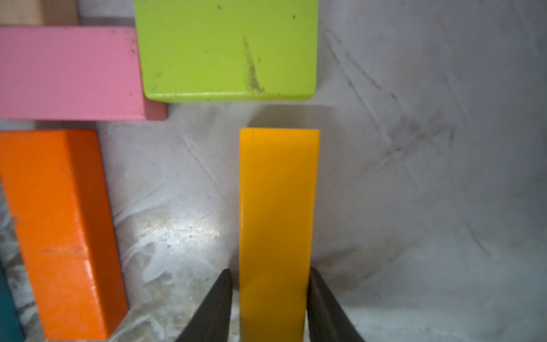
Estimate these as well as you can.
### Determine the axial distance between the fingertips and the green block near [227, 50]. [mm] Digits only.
13

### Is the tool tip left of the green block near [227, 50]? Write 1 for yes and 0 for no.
0

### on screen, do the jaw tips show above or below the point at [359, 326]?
above

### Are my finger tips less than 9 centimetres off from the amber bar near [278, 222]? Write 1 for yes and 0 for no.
1

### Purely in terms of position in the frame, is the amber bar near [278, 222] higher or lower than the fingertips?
higher

